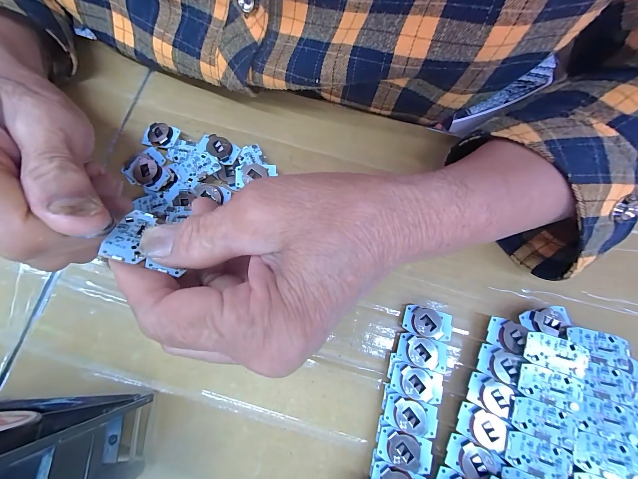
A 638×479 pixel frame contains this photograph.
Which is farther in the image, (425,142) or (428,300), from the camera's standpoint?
(425,142)

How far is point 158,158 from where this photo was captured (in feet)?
0.667

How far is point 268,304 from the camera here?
0.293 feet

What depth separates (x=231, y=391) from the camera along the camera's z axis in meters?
0.171

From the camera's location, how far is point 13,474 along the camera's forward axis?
0.090m

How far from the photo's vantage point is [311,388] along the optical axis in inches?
6.81

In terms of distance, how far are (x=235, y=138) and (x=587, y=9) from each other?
0.202 meters

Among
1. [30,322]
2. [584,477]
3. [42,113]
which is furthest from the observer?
[30,322]

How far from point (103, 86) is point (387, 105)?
223 millimetres

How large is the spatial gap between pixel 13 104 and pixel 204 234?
4.02 inches

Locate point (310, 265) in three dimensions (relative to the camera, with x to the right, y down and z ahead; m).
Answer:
(-0.003, 0.009, 0.092)

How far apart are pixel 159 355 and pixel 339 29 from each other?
227 mm

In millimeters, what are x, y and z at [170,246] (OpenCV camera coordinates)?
(-64, 3, 119)

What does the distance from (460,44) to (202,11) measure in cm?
15.9

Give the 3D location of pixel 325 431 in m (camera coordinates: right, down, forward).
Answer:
(0.004, 0.118, 0.168)

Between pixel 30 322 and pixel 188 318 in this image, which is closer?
pixel 188 318

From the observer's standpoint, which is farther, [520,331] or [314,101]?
[314,101]

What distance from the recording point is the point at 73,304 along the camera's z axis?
7.14 inches

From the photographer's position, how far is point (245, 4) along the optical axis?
6.50 inches

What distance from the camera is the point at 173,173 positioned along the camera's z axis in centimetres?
19.5

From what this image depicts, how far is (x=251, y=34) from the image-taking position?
17.5 cm

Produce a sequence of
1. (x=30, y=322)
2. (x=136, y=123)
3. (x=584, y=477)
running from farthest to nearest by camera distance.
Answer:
(x=136, y=123), (x=30, y=322), (x=584, y=477)

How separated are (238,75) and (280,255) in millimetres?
145
